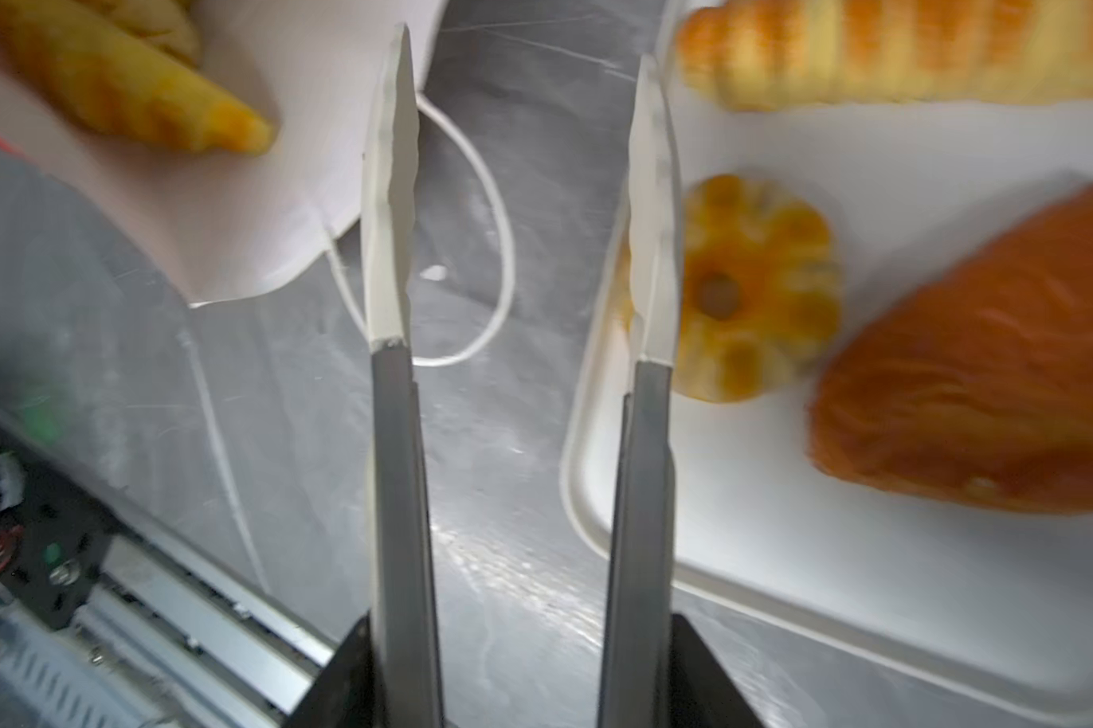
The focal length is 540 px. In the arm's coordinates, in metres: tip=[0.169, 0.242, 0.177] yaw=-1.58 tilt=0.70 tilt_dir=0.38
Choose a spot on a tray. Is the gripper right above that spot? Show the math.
Tray: at (1017, 608)
Spot straight below the gripper: (622, 511)
Offset right in the picture ~ 0.149 m
Offset up in the picture ~ -0.030 m
Picture right, in the arm's axes = (cos(yaw), sin(yaw)) = (cos(-1.58), sin(-1.58)) = (-0.009, -1.000)
Picture up, in the arm's axes = (-sin(yaw), cos(yaw)) = (1.000, -0.009)
Move = offset right * picture right + offset up * picture up = 0.149 * (-0.009, -1.000) + (-0.030) * (1.000, -0.009) = (-0.031, -0.149) m
Goal = tip + move = (0.169, 0.242) + (-0.031, -0.149) = (0.138, 0.093) m
Length of the move = sqrt((-0.031)**2 + (-0.149)**2) = 0.152 m
Lined up (within 0.02 m)? 0.152 >= 0.02, so no
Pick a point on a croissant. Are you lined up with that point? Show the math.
Croissant: at (1022, 27)
Spot straight below the gripper: (622, 511)
Offset right in the picture ~ 0.160 m
Offset up in the picture ~ 0.175 m
Picture right, in the arm's axes = (cos(yaw), sin(yaw)) = (cos(-1.58), sin(-1.58)) = (-0.009, -1.000)
Picture up, in the arm's axes = (-sin(yaw), cos(yaw)) = (1.000, -0.009)
Move = offset right * picture right + offset up * picture up = 0.160 * (-0.009, -1.000) + 0.175 * (1.000, -0.009) = (0.174, -0.162) m
Goal = tip + move = (0.169, 0.242) + (0.174, -0.162) = (0.343, 0.080) m
Length of the move = sqrt(0.174**2 + (-0.162)**2) = 0.238 m
Lined up (within 0.02 m)? 0.238 >= 0.02, so no
